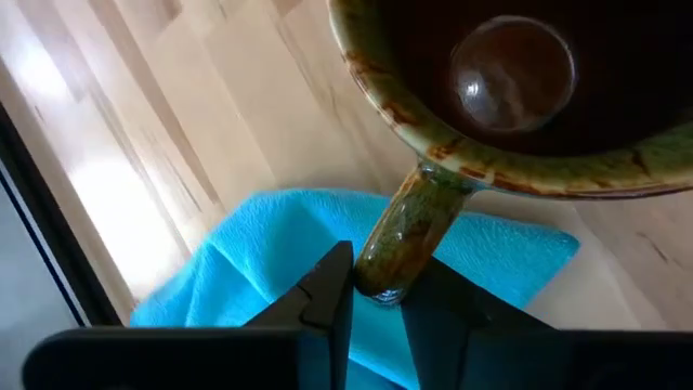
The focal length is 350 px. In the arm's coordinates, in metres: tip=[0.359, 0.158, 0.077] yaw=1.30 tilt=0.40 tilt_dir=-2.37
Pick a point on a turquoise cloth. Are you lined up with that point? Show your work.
Turquoise cloth: at (249, 260)
Where the gripper would land: (381, 259)
Error right in the picture ≈ -0.081 m
Error up in the picture ≈ -0.022 m
Picture right, in the arm's axes = (cos(yaw), sin(yaw)) = (cos(1.30), sin(1.30)) = (0.267, 0.964)
Picture up, in the arm's axes = (-sin(yaw), cos(yaw)) = (-0.964, 0.267)
Move = error right × picture right + error up × picture up = -0.081 × (0.267, 0.964) + (-0.022) × (-0.964, 0.267) = (0.000, -0.084) m
Target = tip + move = (0.359, 0.158) + (0.000, -0.084) = (0.359, 0.074) m
Distance to move = √(0.000² + (-0.084)²) = 0.084 m
Lined up (within 0.02 m)? 0.084 ≥ 0.02, so no
